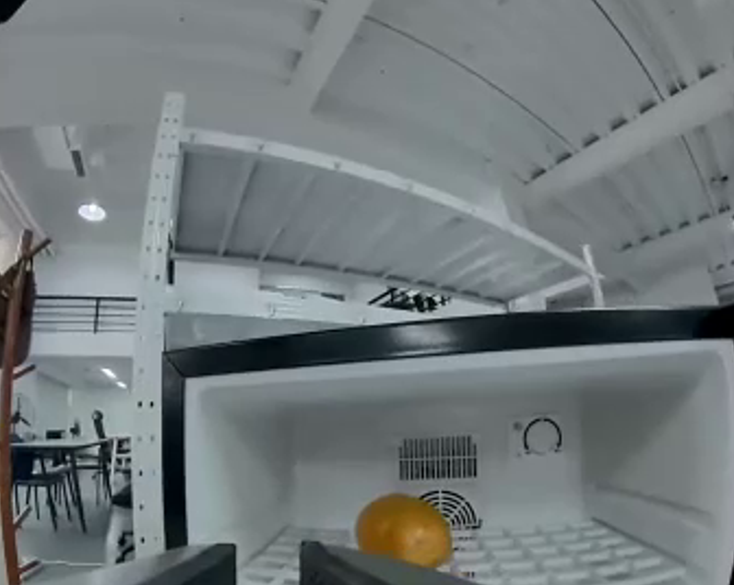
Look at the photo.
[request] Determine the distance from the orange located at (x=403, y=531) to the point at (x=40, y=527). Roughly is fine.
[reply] Approximately 362 centimetres
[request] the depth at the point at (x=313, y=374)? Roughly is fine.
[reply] Approximately 19 centimetres
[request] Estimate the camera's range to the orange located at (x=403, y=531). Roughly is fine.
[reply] Approximately 19 centimetres
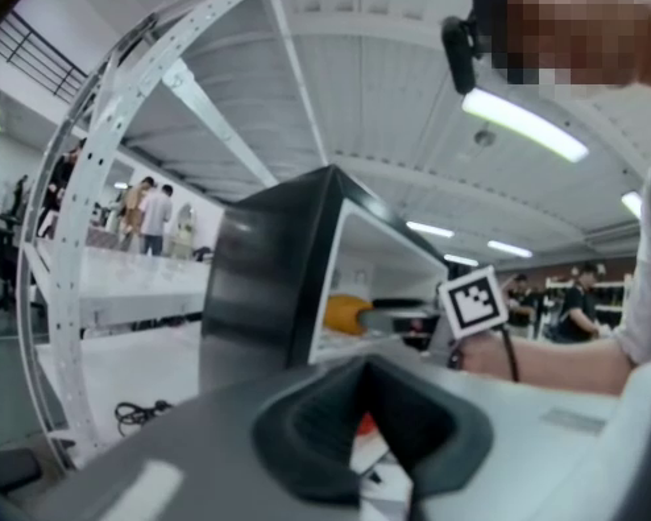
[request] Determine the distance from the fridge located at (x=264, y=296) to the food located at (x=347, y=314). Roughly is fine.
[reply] Approximately 14 centimetres
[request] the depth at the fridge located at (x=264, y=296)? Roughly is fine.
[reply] Approximately 19 centimetres
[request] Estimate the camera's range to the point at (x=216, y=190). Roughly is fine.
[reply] Approximately 97 centimetres
